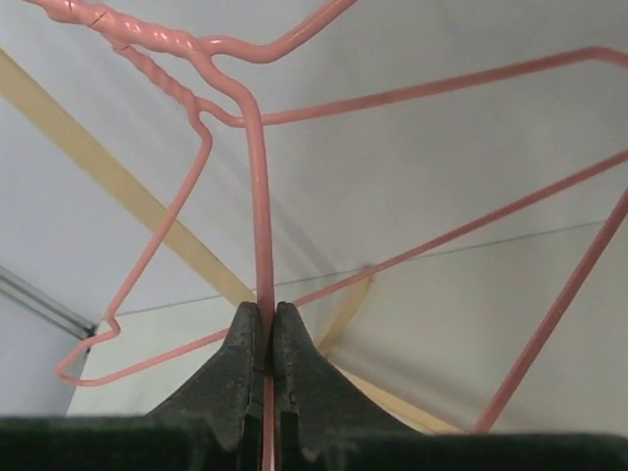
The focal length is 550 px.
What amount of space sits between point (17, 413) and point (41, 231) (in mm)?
345

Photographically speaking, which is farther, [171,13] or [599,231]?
[599,231]

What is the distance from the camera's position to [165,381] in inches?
32.02

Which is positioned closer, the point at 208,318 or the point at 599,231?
the point at 599,231

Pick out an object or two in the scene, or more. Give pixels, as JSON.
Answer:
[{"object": "pink triangular wire hanger", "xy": [257, 186]}]

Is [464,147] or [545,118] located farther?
[464,147]

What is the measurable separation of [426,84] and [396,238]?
233 millimetres

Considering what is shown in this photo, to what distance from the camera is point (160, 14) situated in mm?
470

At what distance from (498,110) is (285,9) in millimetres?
214

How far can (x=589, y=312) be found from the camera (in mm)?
561

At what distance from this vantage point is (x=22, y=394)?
2.945 feet

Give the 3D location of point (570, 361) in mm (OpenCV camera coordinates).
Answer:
(247, 123, 542)

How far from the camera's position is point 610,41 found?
0.449 meters

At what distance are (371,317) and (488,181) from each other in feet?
0.717

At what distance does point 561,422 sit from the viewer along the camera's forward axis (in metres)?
0.513

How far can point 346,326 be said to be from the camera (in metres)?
0.701

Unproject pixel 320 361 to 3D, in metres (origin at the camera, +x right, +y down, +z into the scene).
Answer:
(0.001, 0.023, 0.100)

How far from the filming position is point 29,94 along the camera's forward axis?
0.386 metres
